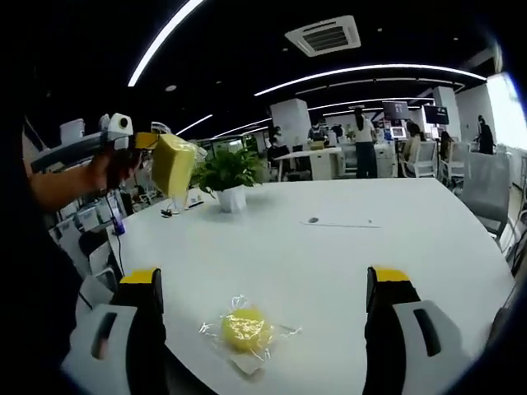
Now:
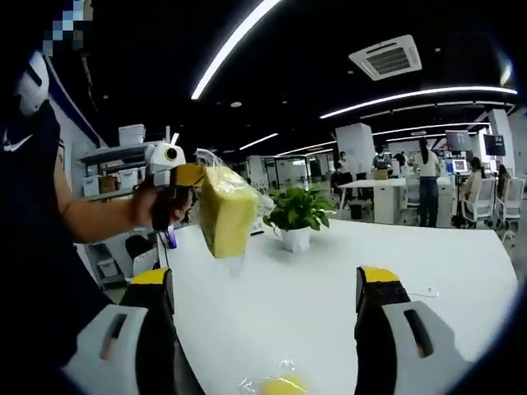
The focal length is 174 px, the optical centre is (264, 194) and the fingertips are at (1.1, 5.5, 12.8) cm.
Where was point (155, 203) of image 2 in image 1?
[108, 167]
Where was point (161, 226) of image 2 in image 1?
[114, 185]
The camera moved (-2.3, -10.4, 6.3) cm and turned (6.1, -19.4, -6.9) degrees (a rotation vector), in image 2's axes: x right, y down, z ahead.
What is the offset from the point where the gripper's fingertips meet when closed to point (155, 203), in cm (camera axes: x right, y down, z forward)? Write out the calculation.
In image 1: (108, 167)
Lens distortion: too large to triangulate
Depth by eye: about 27.6 cm
Right of the camera: about -20.3 cm
Down from the camera: about 1.7 cm
Offset = (right, down, depth) - fingertips = (-20.3, 1.7, 27.6) - (1.1, 5.5, 12.8) = (-21.4, -3.8, 14.8) cm
If I closed now, would that point be between the fingertips? no
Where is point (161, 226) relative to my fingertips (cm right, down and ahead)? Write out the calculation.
In image 1: (114, 185)
Lens distortion: too large to triangulate
Depth by eye: about 27.8 cm
Right of the camera: about -19.1 cm
Down from the camera: about 6.0 cm
Offset = (right, down, depth) - fingertips = (-19.1, 6.0, 27.8) - (1.1, 5.5, 12.8) = (-20.2, 0.5, 15.0) cm
If I closed now, would that point be between the fingertips? no
